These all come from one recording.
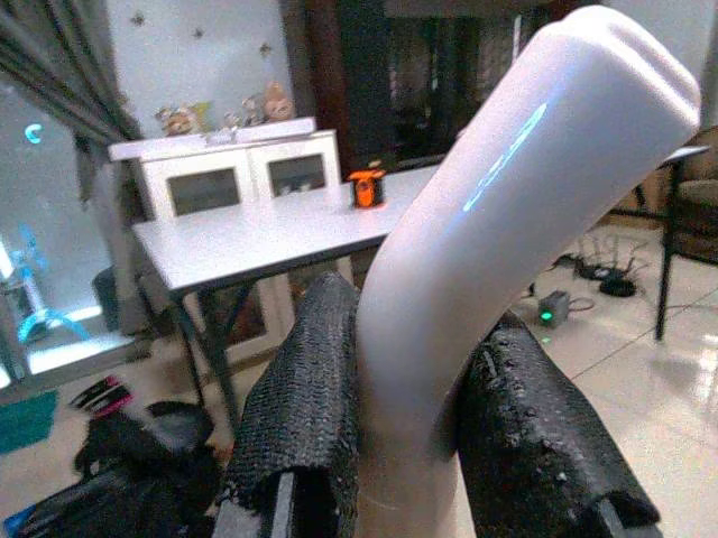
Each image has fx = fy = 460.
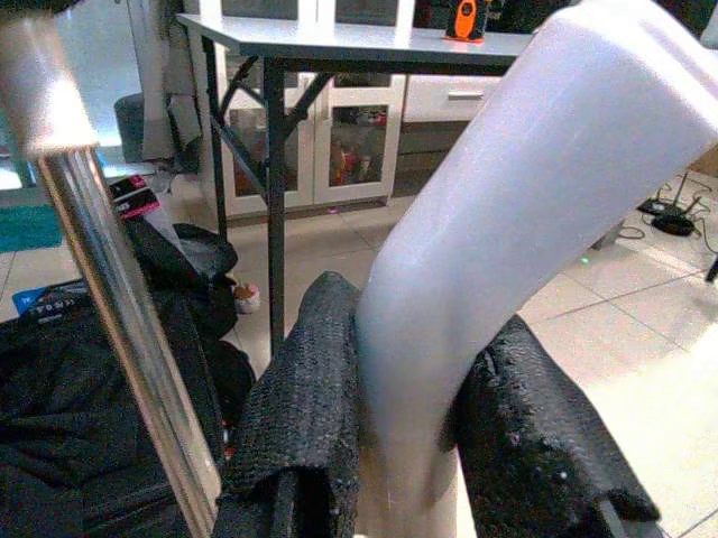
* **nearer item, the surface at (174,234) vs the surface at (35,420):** The surface at (35,420).
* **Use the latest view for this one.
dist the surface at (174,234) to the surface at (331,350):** 95.1 cm.
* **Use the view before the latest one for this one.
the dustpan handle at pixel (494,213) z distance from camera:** 6.5 cm.
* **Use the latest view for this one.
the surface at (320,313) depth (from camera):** 7.3 cm.
